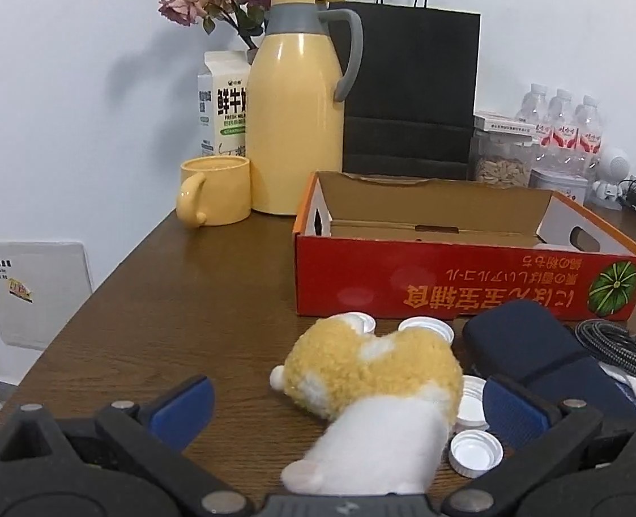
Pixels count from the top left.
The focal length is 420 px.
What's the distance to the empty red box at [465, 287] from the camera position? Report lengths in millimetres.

321 millimetres.

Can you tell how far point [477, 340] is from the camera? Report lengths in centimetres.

25.9 centimetres.

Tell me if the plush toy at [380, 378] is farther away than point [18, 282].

No.

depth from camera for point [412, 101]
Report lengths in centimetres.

64.9 centimetres.

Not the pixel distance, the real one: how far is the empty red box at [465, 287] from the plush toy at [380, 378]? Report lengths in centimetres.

16.0 centimetres.

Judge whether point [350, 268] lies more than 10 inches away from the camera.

Yes.

